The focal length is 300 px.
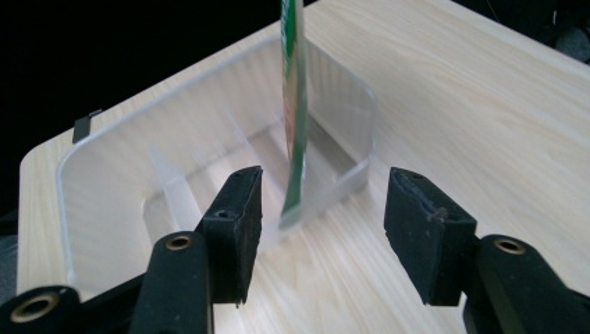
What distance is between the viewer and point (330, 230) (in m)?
0.267

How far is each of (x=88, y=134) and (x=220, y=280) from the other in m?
0.422

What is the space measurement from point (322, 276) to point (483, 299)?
19.3 centimetres

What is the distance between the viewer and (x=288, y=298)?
0.243 meters

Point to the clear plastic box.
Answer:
[125, 181]

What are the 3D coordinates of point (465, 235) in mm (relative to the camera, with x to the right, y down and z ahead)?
(39, 16, 69)

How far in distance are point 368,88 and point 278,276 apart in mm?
167

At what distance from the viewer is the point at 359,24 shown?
1.374 feet

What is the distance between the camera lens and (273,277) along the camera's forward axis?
0.254 meters

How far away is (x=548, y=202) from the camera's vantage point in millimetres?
244

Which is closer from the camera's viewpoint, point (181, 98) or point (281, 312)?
point (281, 312)

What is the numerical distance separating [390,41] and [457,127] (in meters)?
0.156

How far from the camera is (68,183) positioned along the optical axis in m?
0.239

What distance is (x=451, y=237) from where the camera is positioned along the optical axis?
0.226 ft

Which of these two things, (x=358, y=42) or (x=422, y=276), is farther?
(x=358, y=42)

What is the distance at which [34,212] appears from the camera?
0.344m

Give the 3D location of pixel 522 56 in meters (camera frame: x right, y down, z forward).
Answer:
(0.253, -0.123, 0.333)

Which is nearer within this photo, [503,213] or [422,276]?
[422,276]
